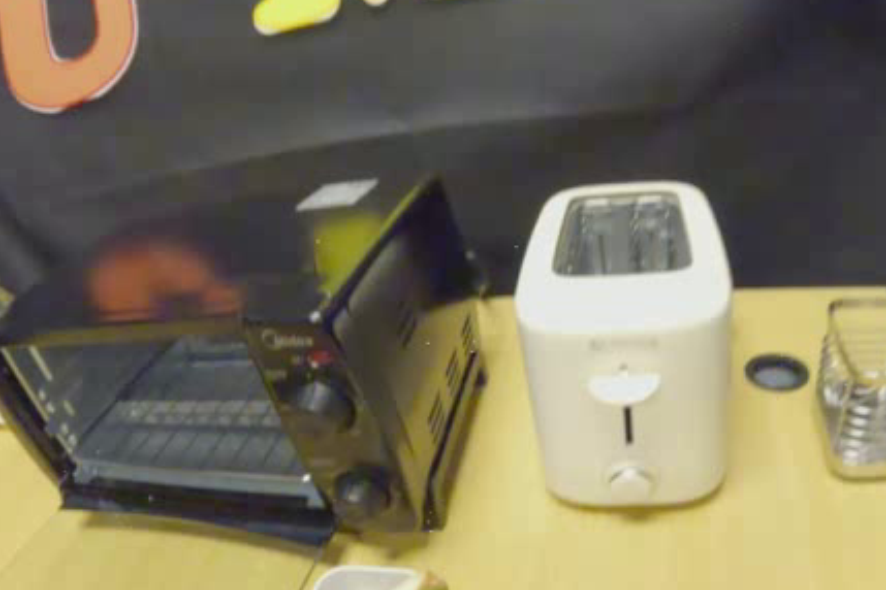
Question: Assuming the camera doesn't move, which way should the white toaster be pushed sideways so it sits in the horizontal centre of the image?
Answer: left

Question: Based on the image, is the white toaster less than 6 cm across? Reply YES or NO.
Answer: NO

